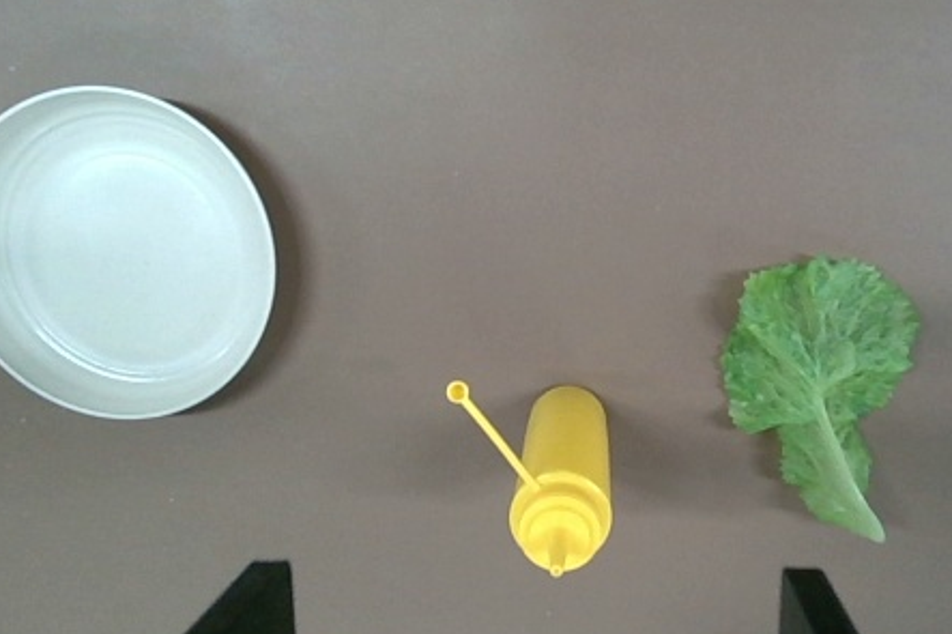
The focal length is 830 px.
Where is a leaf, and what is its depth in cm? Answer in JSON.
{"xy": [819, 342], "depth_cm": 49.1}
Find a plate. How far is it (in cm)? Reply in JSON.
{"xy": [108, 237], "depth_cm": 50.7}
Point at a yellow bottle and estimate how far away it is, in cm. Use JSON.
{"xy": [561, 503], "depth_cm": 37.8}
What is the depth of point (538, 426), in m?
0.463
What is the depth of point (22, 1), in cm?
48.9
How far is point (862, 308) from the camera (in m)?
0.495
